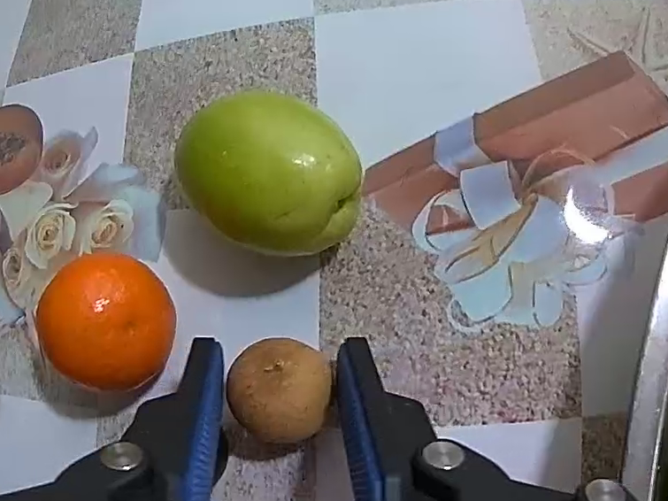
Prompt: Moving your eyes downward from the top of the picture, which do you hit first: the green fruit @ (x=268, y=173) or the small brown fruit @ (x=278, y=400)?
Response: the green fruit

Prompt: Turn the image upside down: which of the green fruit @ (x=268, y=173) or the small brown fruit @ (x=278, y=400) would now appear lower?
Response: the green fruit

